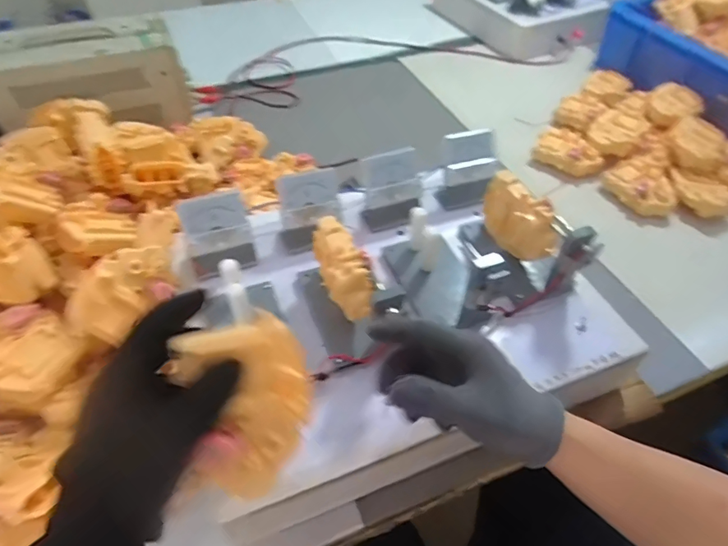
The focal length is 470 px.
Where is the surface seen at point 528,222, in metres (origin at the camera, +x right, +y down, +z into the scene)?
(0.154, -0.047, 0.443)

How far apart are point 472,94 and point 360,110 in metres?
0.326

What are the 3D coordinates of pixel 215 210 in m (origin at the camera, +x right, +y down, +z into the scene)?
(-0.145, -0.060, 0.462)

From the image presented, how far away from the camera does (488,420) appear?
0.293 meters

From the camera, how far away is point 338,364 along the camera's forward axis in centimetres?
41.5

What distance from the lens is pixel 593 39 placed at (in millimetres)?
937

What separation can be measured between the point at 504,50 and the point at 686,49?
1.269 ft

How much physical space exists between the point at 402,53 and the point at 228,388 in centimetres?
92.0

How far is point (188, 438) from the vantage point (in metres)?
0.251

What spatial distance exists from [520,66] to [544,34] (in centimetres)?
7.5

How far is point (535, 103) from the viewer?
101.0 cm

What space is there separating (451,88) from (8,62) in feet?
2.608

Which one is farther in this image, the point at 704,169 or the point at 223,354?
the point at 704,169

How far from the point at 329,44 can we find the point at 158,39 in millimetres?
434

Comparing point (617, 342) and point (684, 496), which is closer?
point (684, 496)

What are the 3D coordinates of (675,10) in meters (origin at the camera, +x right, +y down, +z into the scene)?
(0.556, -0.469, 0.847)

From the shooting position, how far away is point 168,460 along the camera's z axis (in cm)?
24.7

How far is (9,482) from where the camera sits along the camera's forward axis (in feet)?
1.210

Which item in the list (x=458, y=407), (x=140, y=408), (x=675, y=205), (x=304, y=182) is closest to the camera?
(x=140, y=408)

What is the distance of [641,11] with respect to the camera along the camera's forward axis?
0.819 metres

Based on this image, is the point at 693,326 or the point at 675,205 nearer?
the point at 675,205

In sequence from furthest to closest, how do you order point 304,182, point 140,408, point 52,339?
point 304,182 > point 52,339 > point 140,408

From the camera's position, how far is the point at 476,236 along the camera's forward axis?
1.708ft
